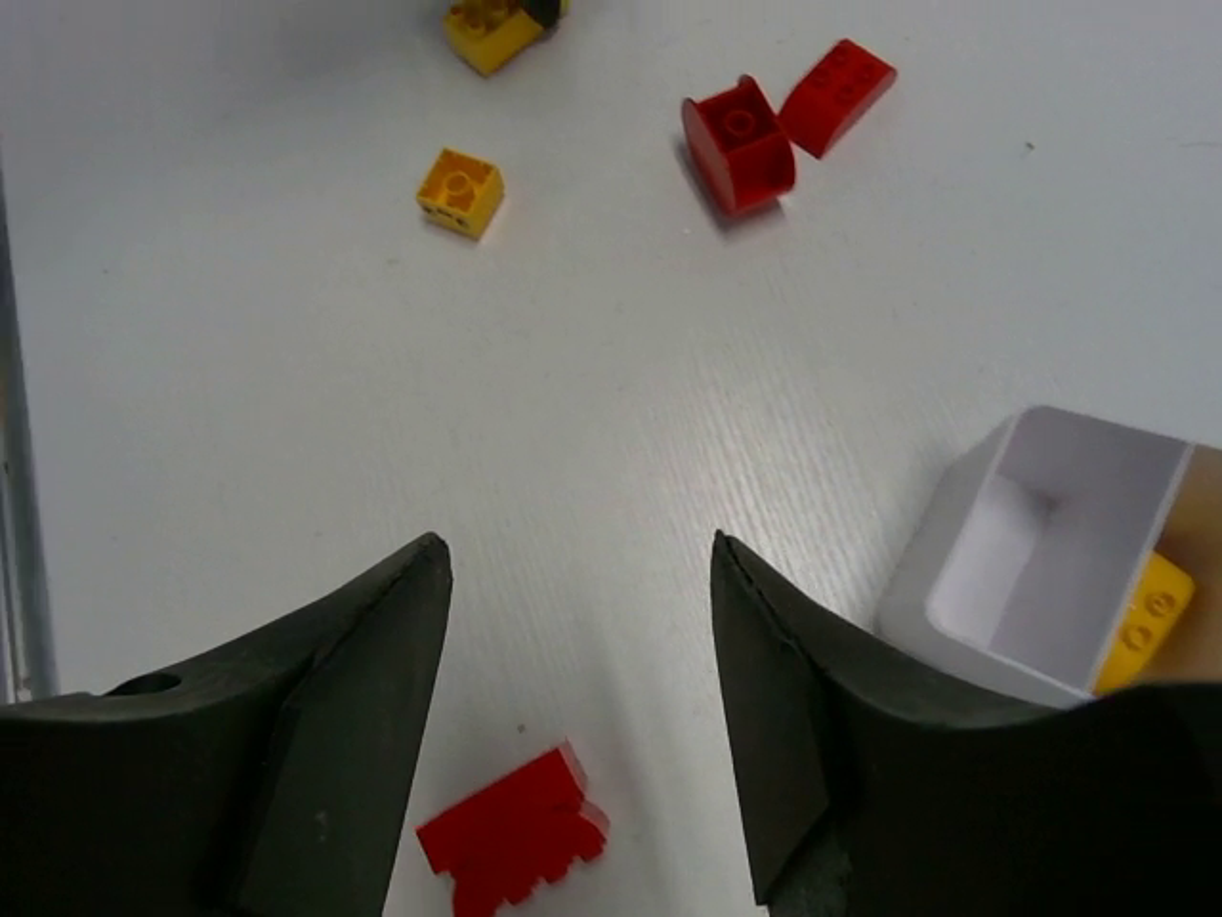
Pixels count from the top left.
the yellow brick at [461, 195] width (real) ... 4 centimetres
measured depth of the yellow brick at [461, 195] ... 37 centimetres
